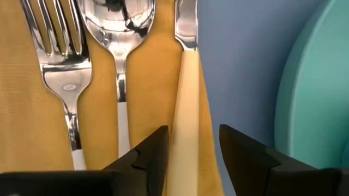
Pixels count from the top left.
the orange napkin at (21,109) horizontal side vs hand ... left
wrist image vertical delta from the gripper axis to the orange napkin at (21,109) (centimeters) ... 1.7 up
the cream handle at (185,109) distance from fingertips (centimeters) ... 1.4
the spoon at (117,33) gripper-relative location (centimeters) ... 4.4 left, 5.7 up, 1.3 forward
